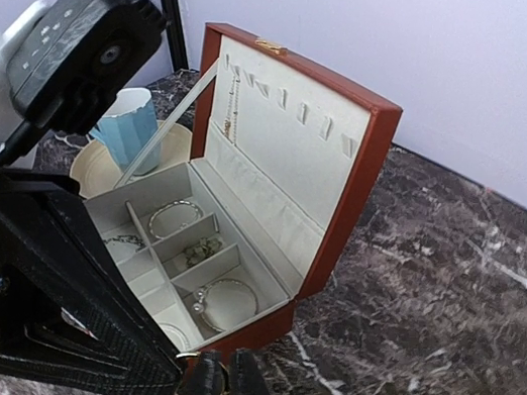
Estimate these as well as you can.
1. Suppose the blue mug at [126, 126] were carried across to the other side of the gripper. Would the gripper then be to the left of it, as the camera sees it? Format: JSON
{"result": "yes"}
2. To bring the blue mug at [126, 126] to the middle of the view, should the image content be dragged left or right? Format: JSON
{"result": "right"}
